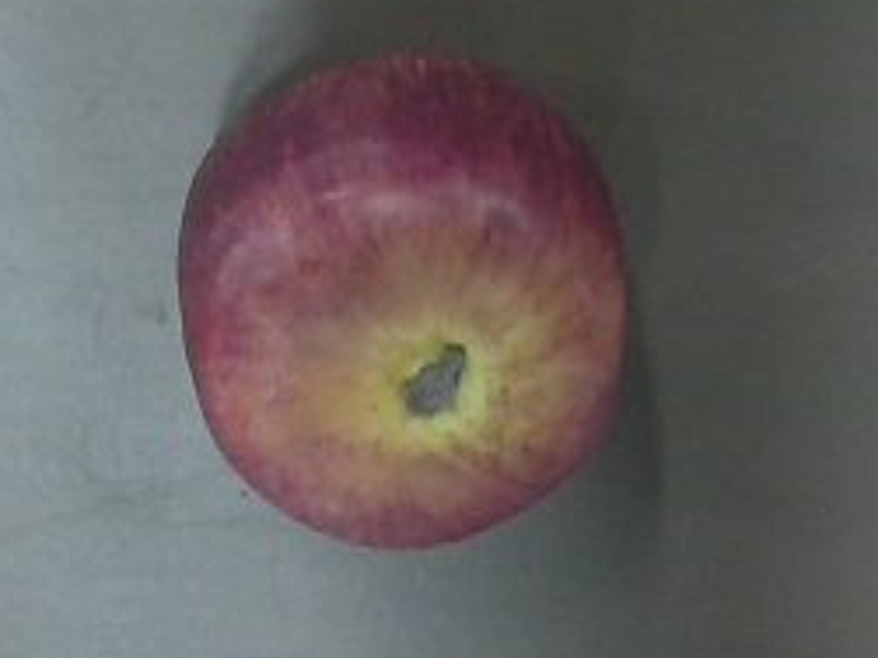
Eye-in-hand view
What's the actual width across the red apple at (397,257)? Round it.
Around 3 inches.
